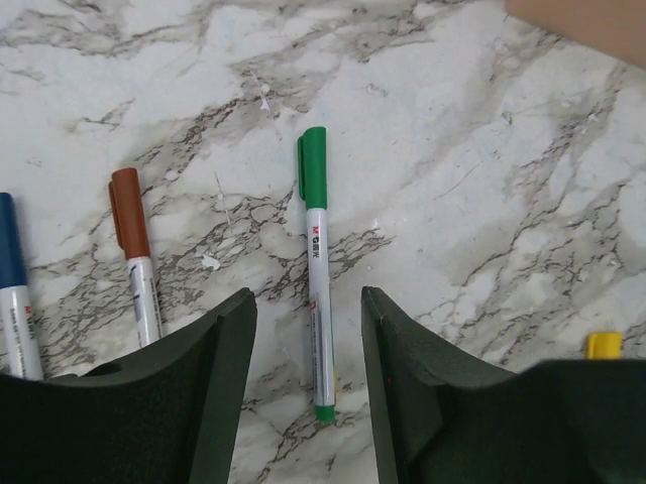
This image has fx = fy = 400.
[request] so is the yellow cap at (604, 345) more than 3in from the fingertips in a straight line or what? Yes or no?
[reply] yes
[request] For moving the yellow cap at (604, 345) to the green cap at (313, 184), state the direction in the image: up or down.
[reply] up
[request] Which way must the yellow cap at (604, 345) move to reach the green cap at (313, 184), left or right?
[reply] left
